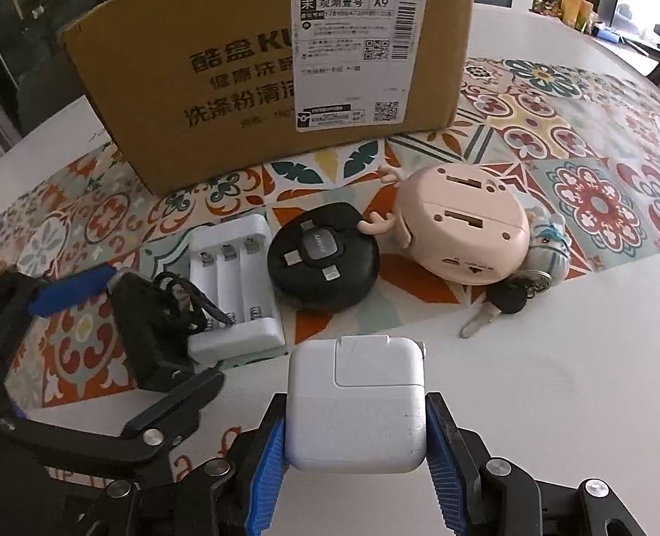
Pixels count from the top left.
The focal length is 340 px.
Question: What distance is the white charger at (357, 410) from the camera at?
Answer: 9.5 cm, roughly.

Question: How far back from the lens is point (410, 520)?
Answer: Estimated at 11.3 cm.

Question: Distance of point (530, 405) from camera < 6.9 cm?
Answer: nope

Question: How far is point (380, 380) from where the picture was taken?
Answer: Close to 9.8 cm.

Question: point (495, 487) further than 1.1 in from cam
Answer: yep

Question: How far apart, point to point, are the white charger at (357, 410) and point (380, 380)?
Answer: Looks like 1.1 cm.

